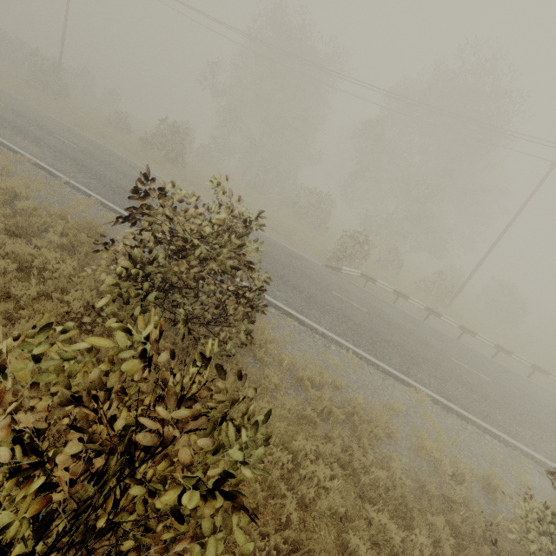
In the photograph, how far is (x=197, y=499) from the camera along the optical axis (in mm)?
1235

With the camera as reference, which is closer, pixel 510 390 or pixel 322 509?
pixel 322 509

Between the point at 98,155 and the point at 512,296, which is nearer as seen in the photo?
the point at 98,155

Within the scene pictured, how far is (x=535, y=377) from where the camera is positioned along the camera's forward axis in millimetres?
15992

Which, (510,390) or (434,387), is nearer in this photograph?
(434,387)

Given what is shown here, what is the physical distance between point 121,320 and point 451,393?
10.4m

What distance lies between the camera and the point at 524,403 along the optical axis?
36.9 ft

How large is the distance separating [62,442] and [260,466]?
2930mm

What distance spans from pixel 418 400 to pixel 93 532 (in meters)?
9.10

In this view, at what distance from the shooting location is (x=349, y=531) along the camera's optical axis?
4.39 meters

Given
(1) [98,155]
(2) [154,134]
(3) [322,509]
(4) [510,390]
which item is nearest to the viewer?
(3) [322,509]

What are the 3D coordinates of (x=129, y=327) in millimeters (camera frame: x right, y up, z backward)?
(-834, -280, -1556)

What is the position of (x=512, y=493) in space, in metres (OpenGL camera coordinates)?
(5.77, -5.32, -6.85)

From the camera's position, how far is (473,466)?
7.04 meters

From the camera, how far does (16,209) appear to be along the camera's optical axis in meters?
7.96

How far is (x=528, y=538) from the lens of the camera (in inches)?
173

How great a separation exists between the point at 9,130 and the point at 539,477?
2445cm

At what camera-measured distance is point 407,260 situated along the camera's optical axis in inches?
1329

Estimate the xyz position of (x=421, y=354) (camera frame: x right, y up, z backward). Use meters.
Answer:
(5.74, -3.07, -11.10)

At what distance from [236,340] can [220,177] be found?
12.4ft

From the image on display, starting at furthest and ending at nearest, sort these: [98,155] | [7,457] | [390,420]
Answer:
[98,155]
[390,420]
[7,457]

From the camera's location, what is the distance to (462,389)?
33.0 feet
